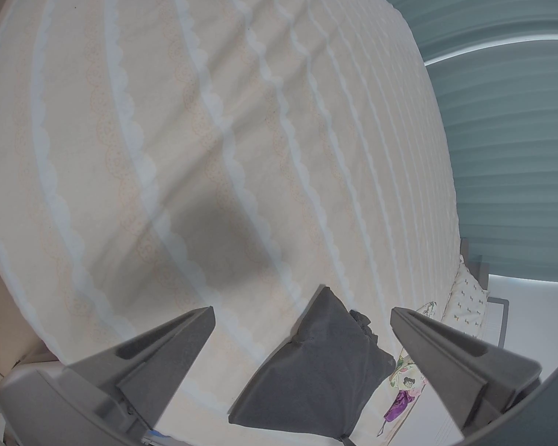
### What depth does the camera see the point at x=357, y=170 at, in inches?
approximately 10.9 inches

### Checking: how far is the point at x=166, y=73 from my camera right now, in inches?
approximately 5.2 inches

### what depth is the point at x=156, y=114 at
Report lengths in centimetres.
approximately 13.5 centimetres

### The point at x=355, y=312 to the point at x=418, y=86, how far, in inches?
approximately 32.0 inches

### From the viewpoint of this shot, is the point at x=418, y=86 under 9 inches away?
nope

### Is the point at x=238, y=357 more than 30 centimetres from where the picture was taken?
nope

